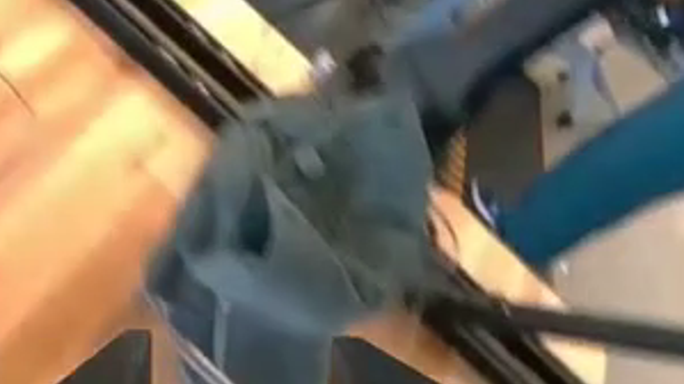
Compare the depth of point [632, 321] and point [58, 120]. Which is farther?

Point [632, 321].

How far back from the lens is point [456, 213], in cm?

80.5 centimetres.

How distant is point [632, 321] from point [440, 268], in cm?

15.7 centimetres.

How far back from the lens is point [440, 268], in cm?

70.0 centimetres.

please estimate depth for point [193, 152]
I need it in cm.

59.9 centimetres.

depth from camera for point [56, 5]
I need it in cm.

58.7 centimetres.

